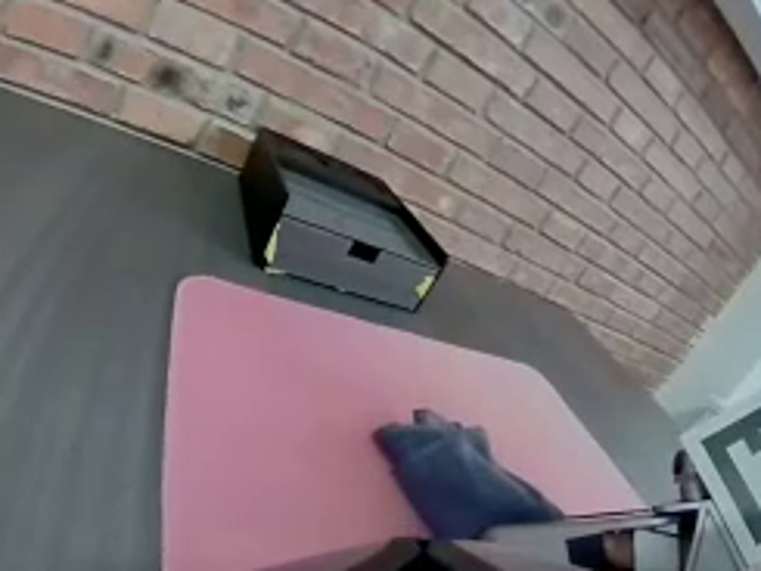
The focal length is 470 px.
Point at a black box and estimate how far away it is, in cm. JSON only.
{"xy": [340, 224], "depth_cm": 46.9}
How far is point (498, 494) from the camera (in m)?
0.261
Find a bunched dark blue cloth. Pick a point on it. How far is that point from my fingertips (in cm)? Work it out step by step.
Where the fingertips would meet: pixel (447, 536), depth ≈ 11.0 cm
Bunched dark blue cloth: pixel (458, 467), depth ≈ 27.9 cm
Ahead = object depth − fingertip depth = 27.9 − 11.0 = 16.9 cm
Right of the fingertips ≈ 1.8 cm
Down from the fingertips ≈ 3.6 cm
Total distance = √(ahead² + right² + down²) = √(16.9² + 1.8² + 3.6²) = 17.4 cm
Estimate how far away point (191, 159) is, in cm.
57.2
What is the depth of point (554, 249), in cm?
92.3
